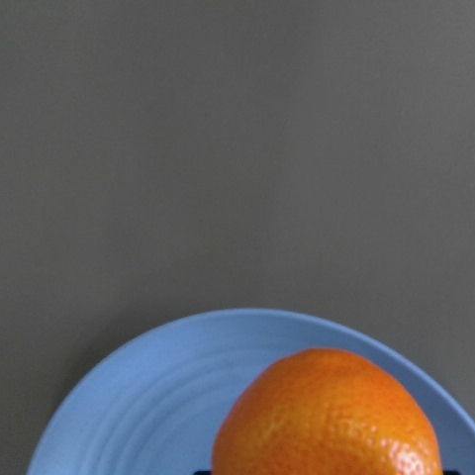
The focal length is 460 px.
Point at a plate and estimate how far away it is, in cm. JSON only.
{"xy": [146, 413], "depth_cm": 23.9}
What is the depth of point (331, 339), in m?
0.22
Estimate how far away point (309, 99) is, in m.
0.24
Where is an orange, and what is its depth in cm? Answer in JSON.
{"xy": [325, 413], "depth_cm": 13.3}
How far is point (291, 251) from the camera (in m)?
0.24
